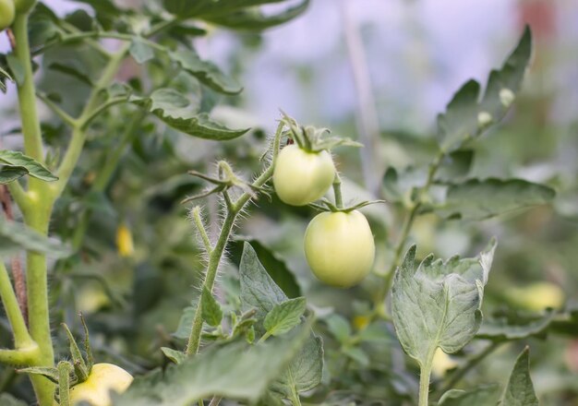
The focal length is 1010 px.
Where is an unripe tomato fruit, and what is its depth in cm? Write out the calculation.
Pixel: (340, 247)
Opposite edges: (333, 213), (347, 287)
Span in the image = √((347 - 333)² + (287 - 213)²) = 75 px
Physical span ≈ 4.2 cm
Distance from the camera = focal length · physical span / span in the image = 1010 · 4.2 / 75 = 56.6 cm
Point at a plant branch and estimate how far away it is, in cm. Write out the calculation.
Pixel: (223, 242)
Opposite edges: (185, 351), (281, 122)
Span in the image = √((281 - 185)² + (351 - 122)²) = 248 px
Physical span ≈ 12.9 cm
Distance from the camera = focal length · physical span / span in the image = 1010 · 12.9 / 248 = 52.5 cm
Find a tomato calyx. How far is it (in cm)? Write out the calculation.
Pixel: (314, 137)
Opposite edges: (281, 120), (362, 146)
Span in the image = √((362 - 281)² + (146 - 120)²) = 85 px
Physical span ≈ 4.4 cm
Distance from the camera = focal length · physical span / span in the image = 1010 · 4.4 / 85 = 52.3 cm
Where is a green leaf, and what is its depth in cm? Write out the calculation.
Pixel: (439, 303)
Opposite edges: (405, 352), (492, 240)
Span in the image = √((492 - 405)² + (352 - 240)²) = 142 px
Physical span ≈ 7.9 cm
Distance from the camera = focal length · physical span / span in the image = 1010 · 7.9 / 142 = 56.2 cm
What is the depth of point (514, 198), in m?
0.713
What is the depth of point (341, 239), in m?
0.555
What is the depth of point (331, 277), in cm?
56.5
